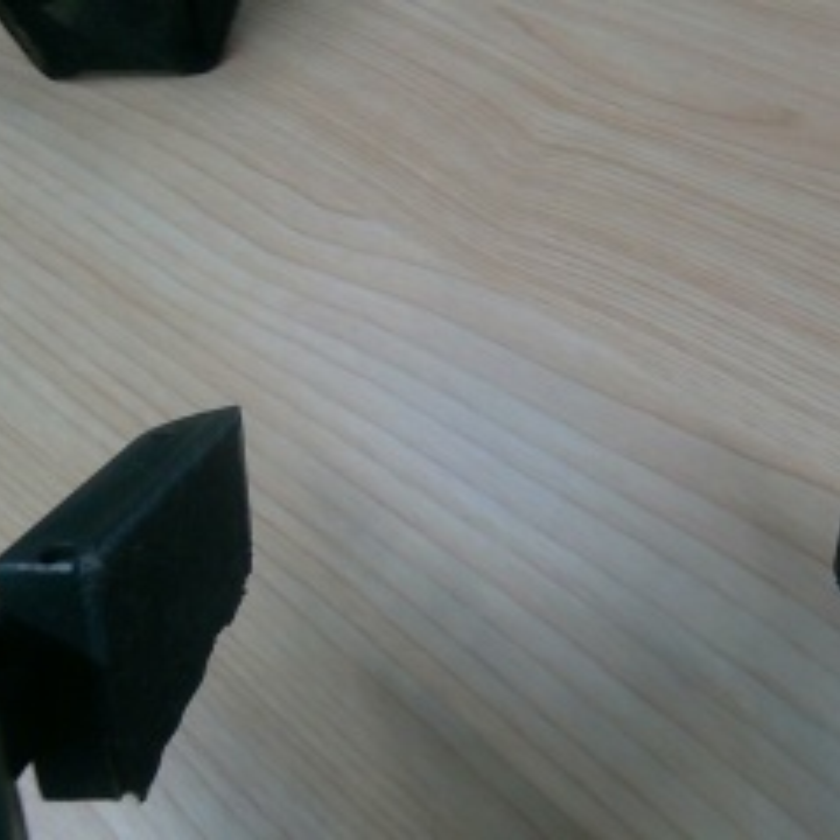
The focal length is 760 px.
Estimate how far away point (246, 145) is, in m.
0.203
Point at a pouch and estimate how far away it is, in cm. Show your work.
Pixel: (124, 40)
Edge pixels: (15, 40), (225, 40)
Size in pixels = 225 - 15 = 210 px
Real size: about 5.8 cm
Distance = focal length * real size / size in pixels = 760 * 5.8 / 210 = 21.0 cm
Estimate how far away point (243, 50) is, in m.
0.230
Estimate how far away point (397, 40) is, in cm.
22.8
